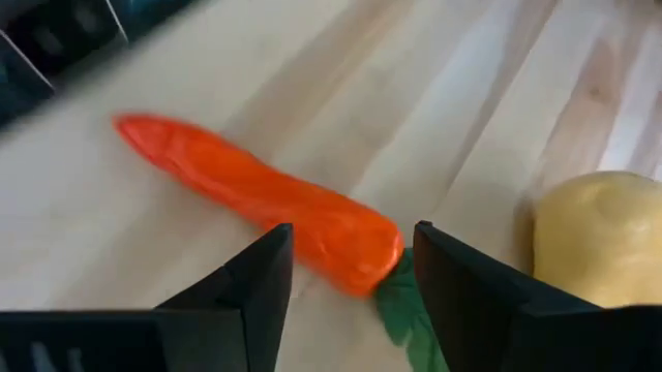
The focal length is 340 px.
**Question:** After turning the printed photo 360 degrees, which side of the red carrot is the smooth yellow pear on, right or left?
**Answer:** right

**Question:** Were the photo reflected across its vertical midline, where would the smooth yellow pear end up, right or left?
**Answer:** left

